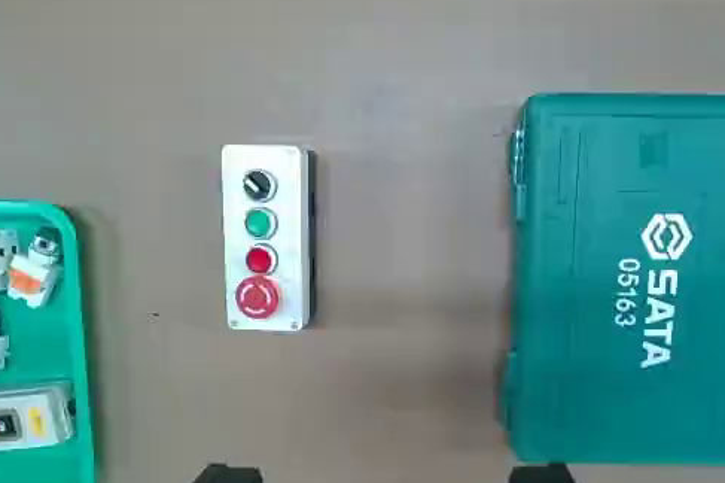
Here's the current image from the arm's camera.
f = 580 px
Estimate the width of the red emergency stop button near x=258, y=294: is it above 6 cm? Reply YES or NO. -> NO
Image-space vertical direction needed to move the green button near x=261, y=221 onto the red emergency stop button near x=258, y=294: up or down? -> down
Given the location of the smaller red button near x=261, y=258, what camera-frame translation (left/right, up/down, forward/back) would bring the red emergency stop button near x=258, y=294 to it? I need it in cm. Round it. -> 0 right, then 3 up, then 0 forward
